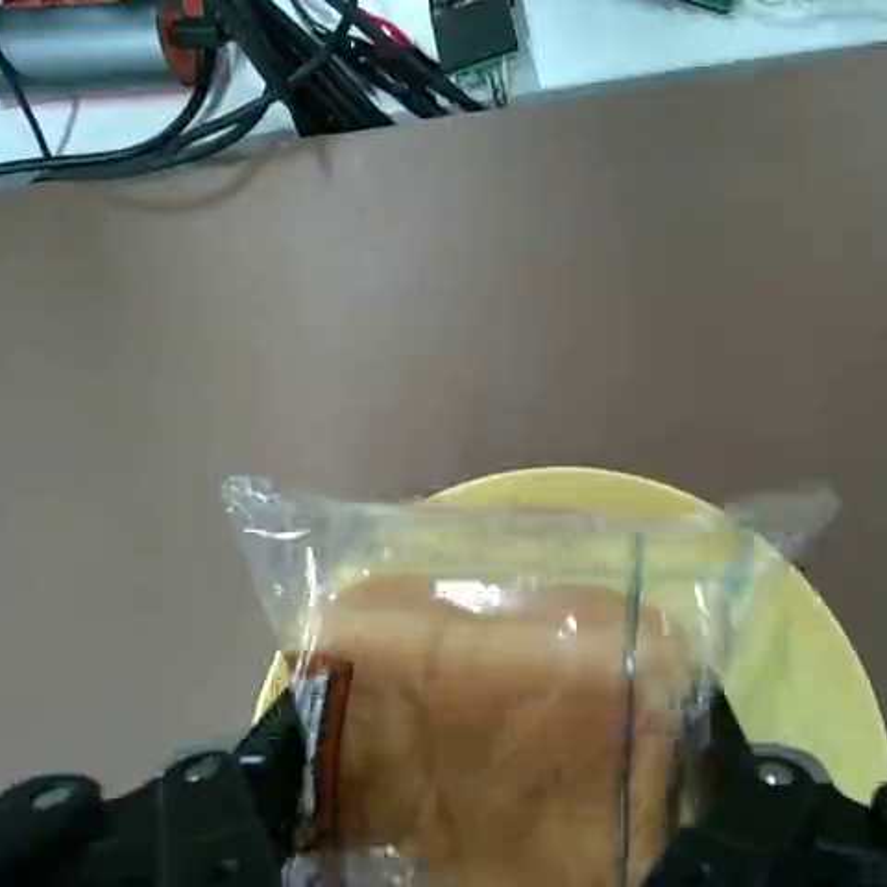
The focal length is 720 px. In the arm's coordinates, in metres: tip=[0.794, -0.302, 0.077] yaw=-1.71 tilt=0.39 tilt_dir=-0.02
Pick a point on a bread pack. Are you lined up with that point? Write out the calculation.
Bread pack: pixel (492, 703)
Spot straight below the gripper: (512, 686)
Offset right in the picture: about 0.000 m
Offset up in the picture: about -0.001 m
Picture right, in the arm's axes = (cos(yaw), sin(yaw)) = (cos(-1.71), sin(-1.71)) = (-0.139, -0.990)
Picture up, in the arm's axes = (-sin(yaw), cos(yaw)) = (0.990, -0.139)
Move = offset right * picture right + offset up * picture up = 0.000 * (-0.139, -0.990) + (-0.001) * (0.990, -0.139) = (-0.001, 0.000) m
New position = tip + move = (0.794, -0.302) + (-0.001, 0.000) = (0.793, -0.302) m
Distance to move = sqrt((-0.001)^2 + 0.000^2) = 0.001 m
Lined up (within 0.02 m)? 0.001 < 0.02, so yes
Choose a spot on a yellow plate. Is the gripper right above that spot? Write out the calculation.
Yellow plate: pixel (804, 647)
Spot straight below the gripper: (512, 686)
Offset right in the picture: about 0.081 m
Offset up in the picture: about 0.008 m
Picture right, in the arm's axes = (cos(yaw), sin(yaw)) = (cos(-1.71), sin(-1.71)) = (-0.139, -0.990)
Picture up, in the arm's axes = (-sin(yaw), cos(yaw)) = (0.990, -0.139)
Move = offset right * picture right + offset up * picture up = 0.081 * (-0.139, -0.990) + 0.008 * (0.990, -0.139) = (-0.003, -0.081) m
New position = tip + move = (0.794, -0.302) + (-0.003, -0.081) = (0.791, -0.383) m
Distance to move = sqrt((-0.003)^2 + (-0.081)^2) = 0.081 m
Lined up (within 0.02 m)? 0.081 >= 0.02, so no
